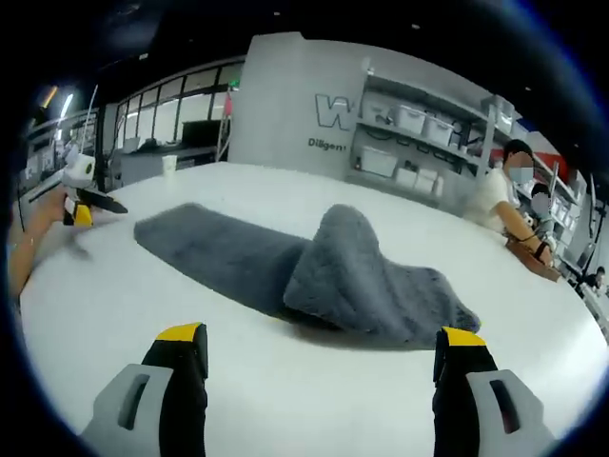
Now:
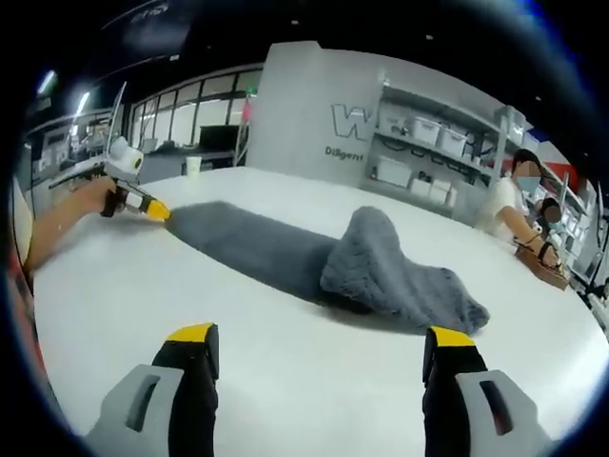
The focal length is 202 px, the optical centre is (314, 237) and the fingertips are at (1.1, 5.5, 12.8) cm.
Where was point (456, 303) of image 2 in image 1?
[443, 309]
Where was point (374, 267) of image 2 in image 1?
[346, 277]
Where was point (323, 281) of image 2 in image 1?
[286, 297]
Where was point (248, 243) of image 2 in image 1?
[214, 250]
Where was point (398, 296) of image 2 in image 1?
[374, 310]
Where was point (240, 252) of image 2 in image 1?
[206, 262]
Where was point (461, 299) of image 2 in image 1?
[449, 304]
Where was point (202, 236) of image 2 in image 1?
[168, 244]
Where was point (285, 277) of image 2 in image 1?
[250, 289]
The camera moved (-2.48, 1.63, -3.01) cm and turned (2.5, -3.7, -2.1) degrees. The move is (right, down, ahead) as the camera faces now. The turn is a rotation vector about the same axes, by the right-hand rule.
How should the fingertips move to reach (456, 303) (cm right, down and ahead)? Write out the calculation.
Match in image 1: (443, 309)
Lens distortion: noticeable, but triangulation still works here
Without the rotation = (443, 309) rotated by (-2.5, 3.7, 2.1) degrees = (462, 328)
Disparity in y = 328 - 303 = 25 px
Pixels from centre = 328 - 237 = 91 px
Depth = (focal length * move down - pixels from centre * move ahead) / disparity = (202 * 1.63 - 91 * (-3.01)) / 25 = (329.26 - (-273.91)) / 25 = 603.17 / 25 = 24.1 cm
Right of the camera ~ 21.6 cm
Down from the camera ~ 10.1 cm
Offset = (right, down, depth) - fingertips = (21.6, 10.1, 24.1) - (1.1, 5.5, 12.8) = (20.5, 4.6, 11.3) cm
Between the fingers? no
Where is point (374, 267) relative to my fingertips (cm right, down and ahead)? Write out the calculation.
Match in image 1: (346, 277)
Lens distortion: small
Without the rotation = (346, 277) rotated by (-2.5, 3.7, 2.1) degrees = (358, 288)
Disparity in y = 288 - 267 = 21 px
Pixels from centre = 288 - 237 = 51 px
Depth = (focal length * move down - pixels from centre * move ahead) / disparity = (202 * 1.63 - 51 * (-3.01)) / 21 = (329.26 - (-153.51)) / 21 = 482.77 / 21 = 23.0 cm
Right of the camera ~ 7.0 cm
Down from the camera ~ 3.5 cm
Offset = (right, down, depth) - fingertips = (7.0, 3.5, 23.0) - (1.1, 5.5, 12.8) = (5.9, -2.0, 10.2) cm
Between the fingers? no
